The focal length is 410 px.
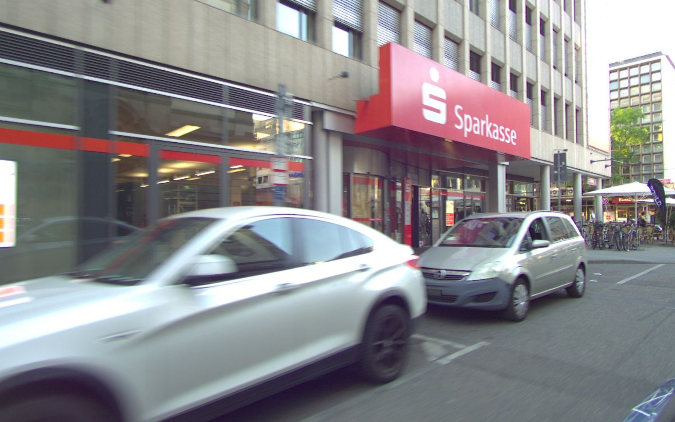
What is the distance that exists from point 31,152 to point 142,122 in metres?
3.09

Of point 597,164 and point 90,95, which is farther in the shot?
point 597,164

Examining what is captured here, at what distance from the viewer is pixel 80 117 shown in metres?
6.22

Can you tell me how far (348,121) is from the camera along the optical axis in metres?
10.5

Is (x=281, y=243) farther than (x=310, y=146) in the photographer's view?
No

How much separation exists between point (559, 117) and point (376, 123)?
16.2 m

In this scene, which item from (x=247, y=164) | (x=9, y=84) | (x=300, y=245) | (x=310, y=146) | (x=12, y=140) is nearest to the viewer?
(x=300, y=245)

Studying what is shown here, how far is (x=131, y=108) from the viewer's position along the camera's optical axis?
7999 millimetres

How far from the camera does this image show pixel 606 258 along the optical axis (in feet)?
44.6

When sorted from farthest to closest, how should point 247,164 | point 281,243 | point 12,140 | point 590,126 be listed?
1. point 590,126
2. point 247,164
3. point 12,140
4. point 281,243

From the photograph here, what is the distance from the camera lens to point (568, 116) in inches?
862

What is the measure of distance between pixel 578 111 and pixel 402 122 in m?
18.3

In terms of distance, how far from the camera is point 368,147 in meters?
12.8

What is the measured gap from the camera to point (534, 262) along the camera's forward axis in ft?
20.7

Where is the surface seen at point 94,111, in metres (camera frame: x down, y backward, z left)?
(-1.53, -6.33, 3.90)

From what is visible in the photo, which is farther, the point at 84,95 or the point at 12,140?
the point at 84,95

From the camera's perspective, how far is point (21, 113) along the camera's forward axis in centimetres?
619

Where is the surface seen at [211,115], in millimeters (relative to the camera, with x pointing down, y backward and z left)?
(-1995, -8662, 2730)

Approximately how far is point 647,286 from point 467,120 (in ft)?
19.4

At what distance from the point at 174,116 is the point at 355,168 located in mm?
5589

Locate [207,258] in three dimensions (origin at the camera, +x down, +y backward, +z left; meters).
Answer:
(0.48, -4.23, 1.37)

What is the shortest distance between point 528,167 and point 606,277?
1371cm

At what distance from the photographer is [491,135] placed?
43.5 ft
